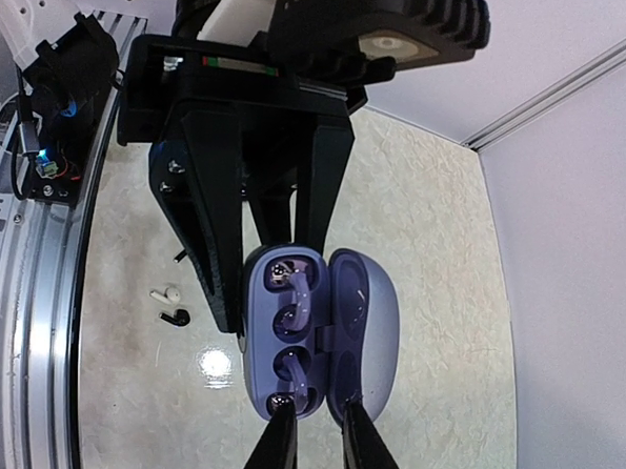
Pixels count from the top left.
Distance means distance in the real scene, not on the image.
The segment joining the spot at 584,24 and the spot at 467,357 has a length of 606 mm.
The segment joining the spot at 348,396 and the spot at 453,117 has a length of 726 mm.
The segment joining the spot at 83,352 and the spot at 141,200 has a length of 178 mm.
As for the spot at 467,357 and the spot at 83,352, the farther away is the spot at 467,357.
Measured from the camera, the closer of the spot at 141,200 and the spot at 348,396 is the spot at 348,396.
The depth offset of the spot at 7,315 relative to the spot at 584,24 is -148 mm.
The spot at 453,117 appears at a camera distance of 696 mm.
